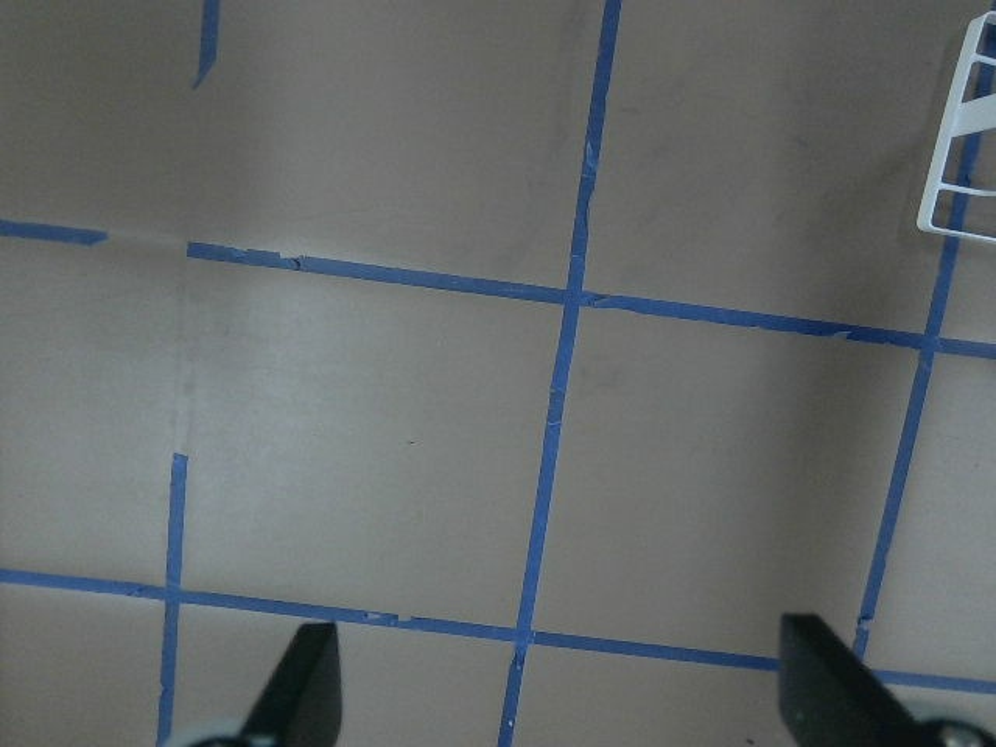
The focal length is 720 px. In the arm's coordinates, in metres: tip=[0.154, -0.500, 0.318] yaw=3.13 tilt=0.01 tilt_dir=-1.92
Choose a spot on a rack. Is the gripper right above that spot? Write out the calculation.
Rack: pixel (965, 154)
Going straight down, the gripper lands at: (519, 411)
Error right in the picture ≈ 0.283 m
Error up in the picture ≈ 0.158 m
Picture right, in the arm's axes = (cos(yaw), sin(yaw)) = (cos(3.13), sin(3.13)) = (-1.000, 0.012)
Picture up, in the arm's axes = (-sin(yaw), cos(yaw)) = (-0.012, -1.000)
Move = error right × picture right + error up × picture up = 0.283 × (-1.000, 0.012) + 0.158 × (-0.012, -1.000) = (-0.285, -0.155) m
Target = tip + move = (0.154, -0.500) + (-0.285, -0.155) = (-0.131, -0.655) m
Length of the move = √((-0.285)² + (-0.155)²) = 0.324 m
Lined up (within 0.02 m)? 0.324 ≥ 0.02, so no
